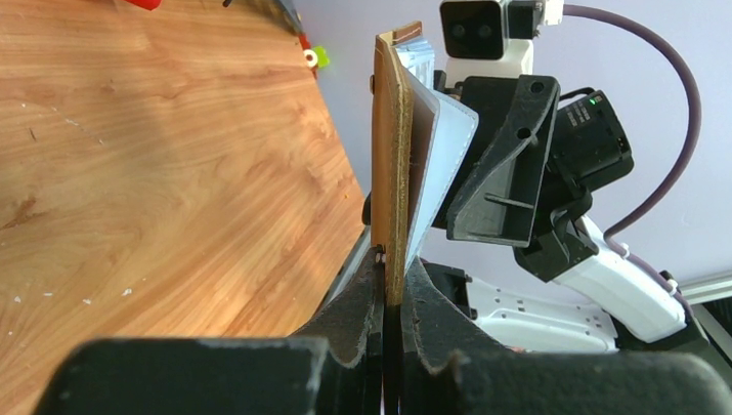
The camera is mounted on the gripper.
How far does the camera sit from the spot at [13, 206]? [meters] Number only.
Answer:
0.24
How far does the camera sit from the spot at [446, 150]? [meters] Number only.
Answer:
0.10
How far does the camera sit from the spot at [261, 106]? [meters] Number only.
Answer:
0.51
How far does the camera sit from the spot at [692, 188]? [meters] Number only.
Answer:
0.67
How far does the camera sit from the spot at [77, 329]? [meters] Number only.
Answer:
0.25
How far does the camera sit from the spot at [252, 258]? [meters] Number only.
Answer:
0.41
